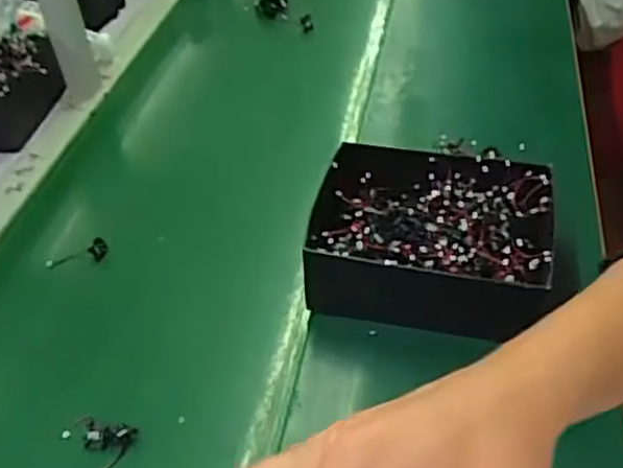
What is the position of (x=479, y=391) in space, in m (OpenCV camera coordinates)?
(0.065, 0.060, 0.270)

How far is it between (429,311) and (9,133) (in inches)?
26.72

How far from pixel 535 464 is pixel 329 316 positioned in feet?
1.57

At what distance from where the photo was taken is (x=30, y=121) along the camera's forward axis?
40.79 inches

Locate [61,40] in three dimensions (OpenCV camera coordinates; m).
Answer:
(-0.367, -0.284, 1.070)

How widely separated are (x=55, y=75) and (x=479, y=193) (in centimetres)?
67.1

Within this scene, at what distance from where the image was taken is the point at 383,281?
0.66 meters

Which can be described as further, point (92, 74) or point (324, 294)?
point (92, 74)

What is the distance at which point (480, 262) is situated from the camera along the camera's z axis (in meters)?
0.68

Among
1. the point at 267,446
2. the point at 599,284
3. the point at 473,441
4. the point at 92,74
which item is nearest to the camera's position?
the point at 473,441

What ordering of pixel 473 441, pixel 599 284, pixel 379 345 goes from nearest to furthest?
pixel 473 441
pixel 599 284
pixel 379 345

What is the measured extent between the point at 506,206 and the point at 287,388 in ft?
1.01

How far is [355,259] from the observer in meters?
0.67

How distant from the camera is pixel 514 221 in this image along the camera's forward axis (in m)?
0.73

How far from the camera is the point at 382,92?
1054mm

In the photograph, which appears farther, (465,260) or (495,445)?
(465,260)

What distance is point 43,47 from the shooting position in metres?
1.12

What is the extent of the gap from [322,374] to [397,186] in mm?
244

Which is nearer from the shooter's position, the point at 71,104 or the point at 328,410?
the point at 328,410

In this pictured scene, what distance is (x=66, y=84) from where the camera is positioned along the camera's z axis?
111.1 centimetres

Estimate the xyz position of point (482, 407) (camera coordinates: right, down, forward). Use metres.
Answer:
(0.065, 0.066, 0.265)

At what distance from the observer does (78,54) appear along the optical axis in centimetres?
109.6

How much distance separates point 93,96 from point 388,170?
1.893ft
